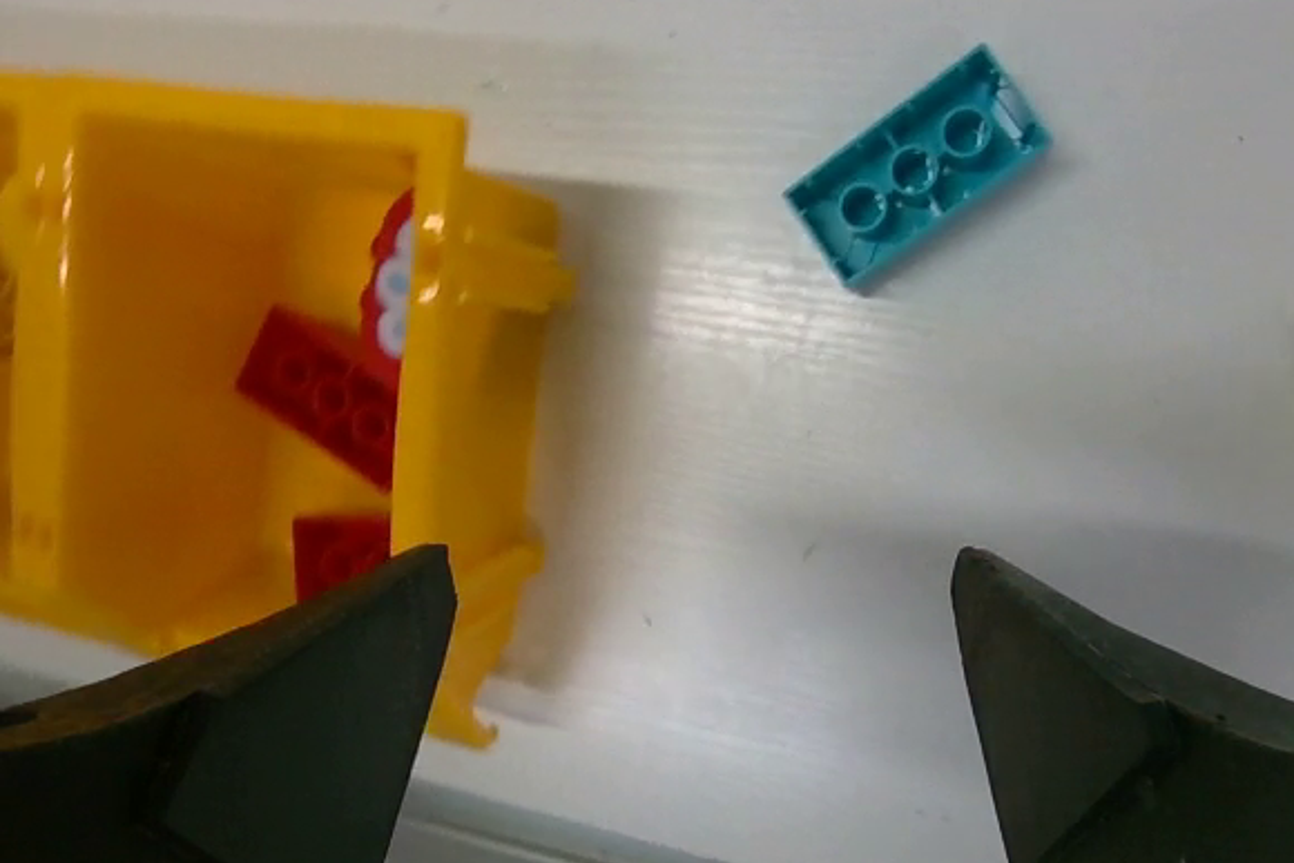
**In photo terms, if a rope tied to the small teal studded plastic brick at [964, 132] is pulled leftwards, does the small teal studded plastic brick at [964, 132] move away from the centre or toward the centre?**
toward the centre

**Turn this picture through a full turn: is the small teal studded plastic brick at [964, 132] then on the right or left of it?**
right

